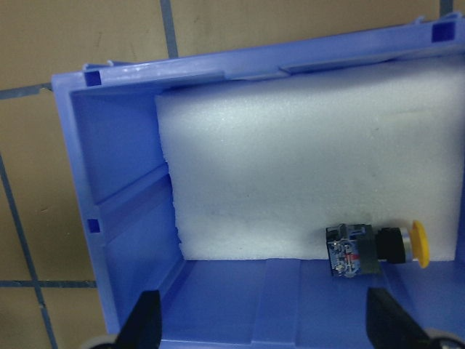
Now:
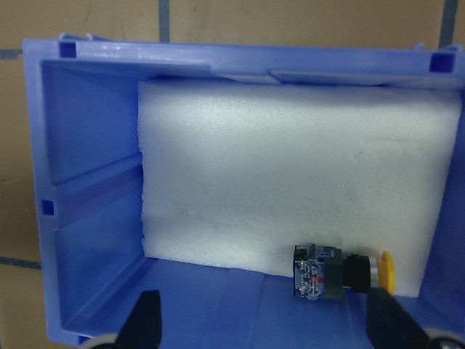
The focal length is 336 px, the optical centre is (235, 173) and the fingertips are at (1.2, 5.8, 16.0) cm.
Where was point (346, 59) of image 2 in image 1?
[350, 44]
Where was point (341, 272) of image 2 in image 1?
[375, 247]
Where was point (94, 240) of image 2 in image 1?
[137, 250]
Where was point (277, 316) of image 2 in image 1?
[319, 297]
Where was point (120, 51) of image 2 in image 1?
[140, 71]
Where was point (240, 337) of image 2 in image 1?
[286, 322]
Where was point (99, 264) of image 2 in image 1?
[146, 272]
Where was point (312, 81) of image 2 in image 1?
[320, 68]
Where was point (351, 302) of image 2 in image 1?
[388, 274]
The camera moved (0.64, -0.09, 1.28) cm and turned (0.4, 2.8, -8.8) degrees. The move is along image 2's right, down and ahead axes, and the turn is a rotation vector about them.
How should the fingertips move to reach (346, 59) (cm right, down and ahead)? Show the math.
Match in image 1: (350, 44)
Lens distortion: small
Without the rotation = (350, 44) rotated by (-0.4, -2.8, 8.8) degrees = (349, 66)
Parallax in y = 66 - 59 = 7 px, too small to triangulate
Depth by eye ≈ 15.9 cm
Right of the camera = (x - centre x) · depth / focal length = (346 - 235) · 15.9 / 336 = 5.3 cm
Down from the camera = (y - centre y) · depth / focal length = (59 - 173) · 15.9 / 336 = -5.4 cm
Offset = (right, down, depth) - fingertips = (5.3, -5.4, 15.9) - (1.2, 5.8, 16.0) = (4.1, -11.2, -0.1) cm
Between the fingers? no
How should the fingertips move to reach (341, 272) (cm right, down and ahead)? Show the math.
Match in image 1: (375, 247)
Lens distortion: small
Without the rotation = (375, 247) rotated by (-0.4, -2.8, 8.8) degrees = (344, 267)
Parallax in y = 267 - 272 = -5 px, too small to triangulate
Depth by eye ≈ 26.8 cm
Right of the camera = (x - centre x) · depth / focal length = (341 - 235) · 26.8 / 336 = 8.5 cm
Down from the camera = (y - centre y) · depth / focal length = (272 - 173) · 26.8 / 336 = 7.9 cm
Offset = (right, down, depth) - fingertips = (8.5, 7.9, 26.8) - (1.2, 5.8, 16.0) = (7.3, 2.1, 10.8) cm
Between the fingers? no
